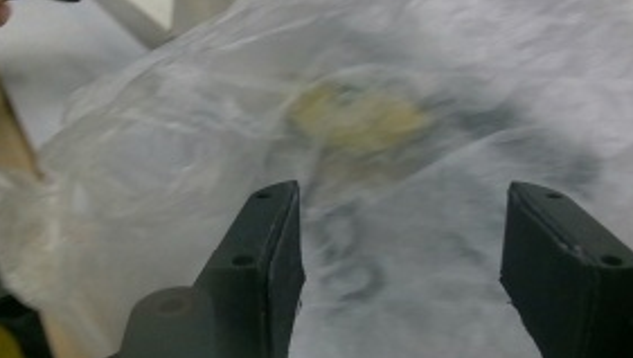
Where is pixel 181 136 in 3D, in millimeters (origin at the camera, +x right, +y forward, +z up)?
(-54, 206, 17)

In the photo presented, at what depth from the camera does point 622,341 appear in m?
0.069

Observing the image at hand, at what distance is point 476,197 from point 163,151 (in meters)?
0.124

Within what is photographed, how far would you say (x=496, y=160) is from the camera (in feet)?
0.537

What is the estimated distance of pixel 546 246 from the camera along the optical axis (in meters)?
0.081

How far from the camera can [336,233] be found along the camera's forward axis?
0.177m

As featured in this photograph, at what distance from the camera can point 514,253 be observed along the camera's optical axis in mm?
94

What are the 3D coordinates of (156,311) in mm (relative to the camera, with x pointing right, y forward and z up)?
(-21, 67, -18)

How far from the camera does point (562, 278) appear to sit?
7.5 cm

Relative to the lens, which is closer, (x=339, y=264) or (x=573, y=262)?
(x=573, y=262)

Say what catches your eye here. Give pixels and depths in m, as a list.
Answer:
- bag (424, 145): 0.177 m

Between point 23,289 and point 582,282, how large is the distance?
199mm

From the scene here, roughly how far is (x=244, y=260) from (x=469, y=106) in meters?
0.128

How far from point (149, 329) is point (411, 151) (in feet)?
0.427

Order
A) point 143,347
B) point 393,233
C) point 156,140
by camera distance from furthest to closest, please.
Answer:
point 156,140 > point 393,233 > point 143,347

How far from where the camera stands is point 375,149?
18.2 centimetres

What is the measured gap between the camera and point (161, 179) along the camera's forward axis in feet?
0.659

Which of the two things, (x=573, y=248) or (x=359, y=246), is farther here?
(x=359, y=246)
